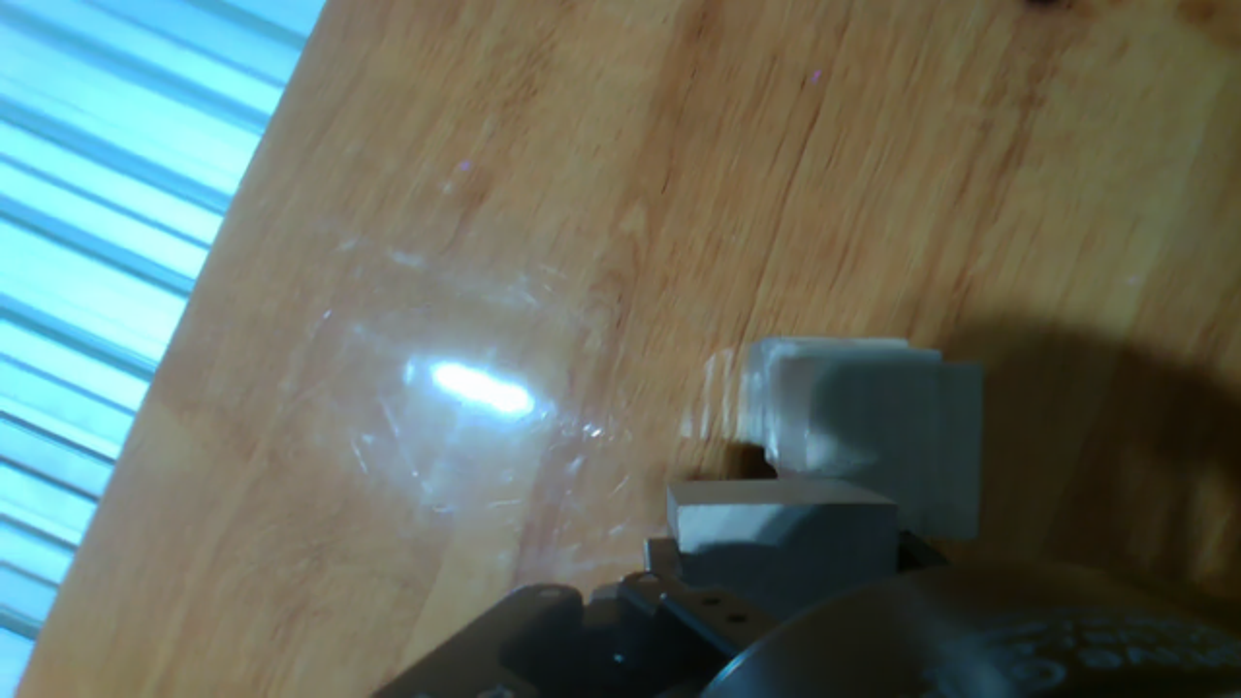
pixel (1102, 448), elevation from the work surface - 0.0 inches
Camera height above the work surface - 17.4 inches
